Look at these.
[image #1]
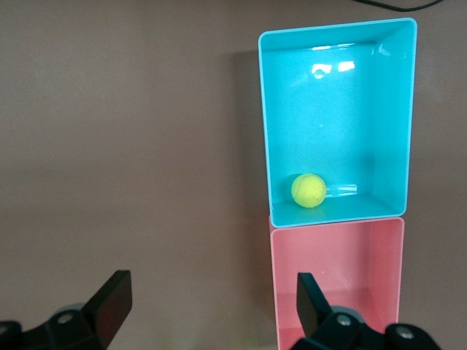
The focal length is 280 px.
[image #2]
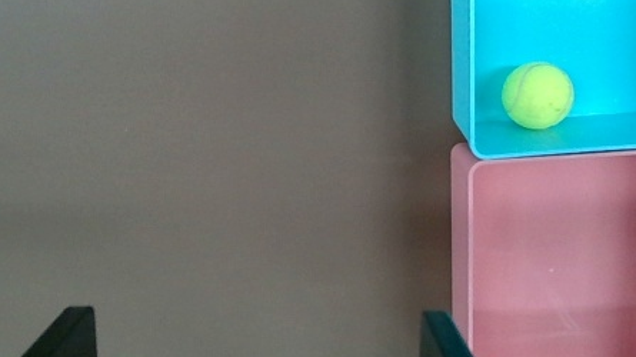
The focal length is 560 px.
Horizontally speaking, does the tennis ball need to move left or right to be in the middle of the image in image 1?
left

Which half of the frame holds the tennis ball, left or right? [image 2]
right

